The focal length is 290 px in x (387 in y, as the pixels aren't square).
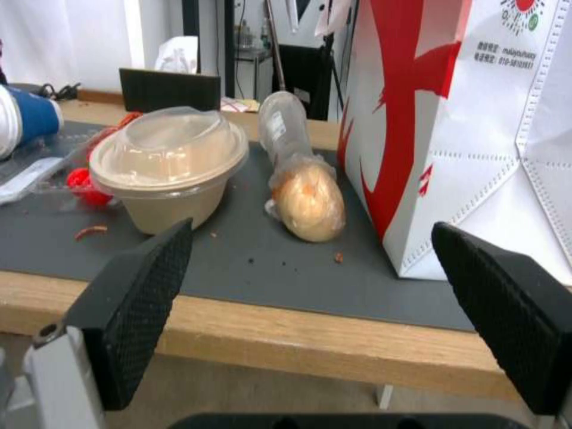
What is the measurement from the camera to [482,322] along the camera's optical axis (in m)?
0.09

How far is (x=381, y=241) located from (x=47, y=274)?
33.3 centimetres

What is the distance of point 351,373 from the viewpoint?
0.671ft

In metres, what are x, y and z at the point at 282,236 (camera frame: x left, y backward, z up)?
(0.005, -0.326, -0.018)

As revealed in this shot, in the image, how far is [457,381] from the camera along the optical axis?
7.98 inches

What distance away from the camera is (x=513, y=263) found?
8.8 centimetres

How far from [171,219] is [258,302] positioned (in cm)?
12.5

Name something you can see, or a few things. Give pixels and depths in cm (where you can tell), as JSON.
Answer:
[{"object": "fallen clear plastic cup", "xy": [285, 132]}, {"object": "beige bowl", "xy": [170, 170], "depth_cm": 28.6}, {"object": "wrapped tan bun", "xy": [310, 201], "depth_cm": 31.6}]

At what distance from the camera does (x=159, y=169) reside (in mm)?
283

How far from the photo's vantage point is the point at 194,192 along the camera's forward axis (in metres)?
0.29

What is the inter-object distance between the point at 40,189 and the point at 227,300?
1.014 ft

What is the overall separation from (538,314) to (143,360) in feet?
0.36

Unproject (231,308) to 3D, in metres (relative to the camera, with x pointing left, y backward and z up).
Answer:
(0.045, -0.232, -0.057)

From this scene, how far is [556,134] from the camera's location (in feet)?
0.79

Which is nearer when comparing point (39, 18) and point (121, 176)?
point (121, 176)

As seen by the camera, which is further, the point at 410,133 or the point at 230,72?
the point at 230,72

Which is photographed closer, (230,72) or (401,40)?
(401,40)

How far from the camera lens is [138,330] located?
3.21 inches
